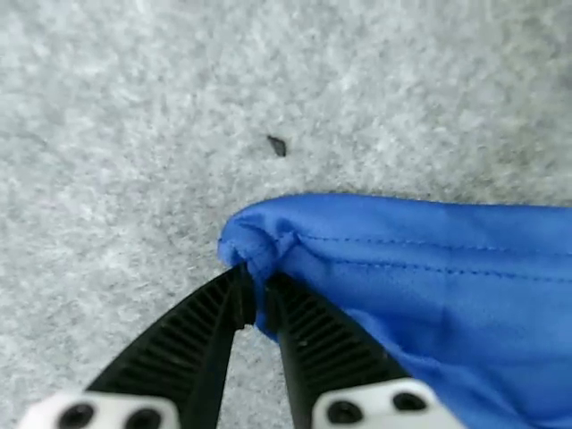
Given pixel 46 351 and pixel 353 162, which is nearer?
pixel 353 162

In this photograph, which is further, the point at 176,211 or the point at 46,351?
the point at 46,351

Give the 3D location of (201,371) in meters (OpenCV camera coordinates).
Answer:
(-0.015, 0.034, 0.085)

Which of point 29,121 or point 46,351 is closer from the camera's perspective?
point 29,121

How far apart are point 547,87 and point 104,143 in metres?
0.11

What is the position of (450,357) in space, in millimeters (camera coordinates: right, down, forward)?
(54, 45, 124)

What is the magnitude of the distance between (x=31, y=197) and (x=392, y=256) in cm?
10.1

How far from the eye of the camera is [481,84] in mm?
99

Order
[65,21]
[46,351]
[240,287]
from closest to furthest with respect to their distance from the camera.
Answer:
[65,21]
[240,287]
[46,351]

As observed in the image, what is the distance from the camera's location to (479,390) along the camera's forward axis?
128mm

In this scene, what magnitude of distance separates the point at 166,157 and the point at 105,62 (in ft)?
0.09

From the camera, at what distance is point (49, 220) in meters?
0.12

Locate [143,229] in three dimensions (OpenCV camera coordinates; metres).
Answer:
(-0.038, 0.006, 0.116)

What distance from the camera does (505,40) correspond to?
0.309 ft

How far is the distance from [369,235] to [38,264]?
0.320ft

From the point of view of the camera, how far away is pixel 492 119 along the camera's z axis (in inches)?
4.04

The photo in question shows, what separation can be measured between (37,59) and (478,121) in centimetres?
10.8

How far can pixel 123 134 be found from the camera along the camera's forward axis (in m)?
0.10

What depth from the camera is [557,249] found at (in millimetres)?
110

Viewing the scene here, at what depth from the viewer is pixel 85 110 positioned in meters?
0.10

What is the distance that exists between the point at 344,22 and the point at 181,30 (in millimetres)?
37

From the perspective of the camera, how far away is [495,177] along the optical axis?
110 mm

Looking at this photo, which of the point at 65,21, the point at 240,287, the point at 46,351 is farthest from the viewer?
the point at 46,351
